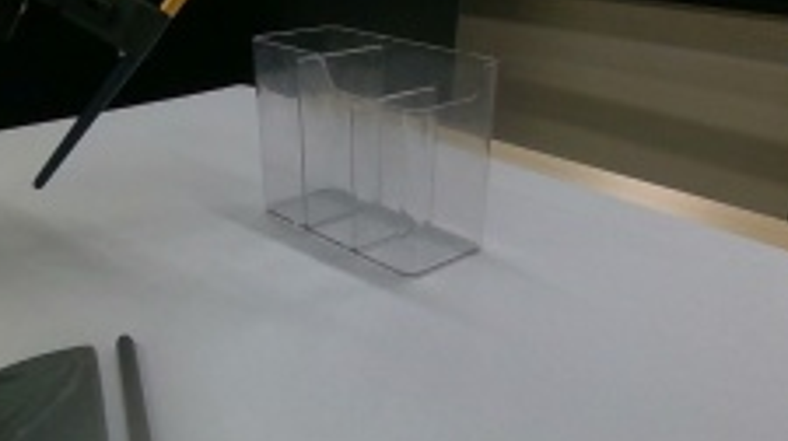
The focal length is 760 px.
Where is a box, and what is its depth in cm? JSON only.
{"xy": [372, 103], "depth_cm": 36.0}
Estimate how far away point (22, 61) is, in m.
0.939
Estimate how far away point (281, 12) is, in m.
1.147
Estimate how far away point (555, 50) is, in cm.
166.2
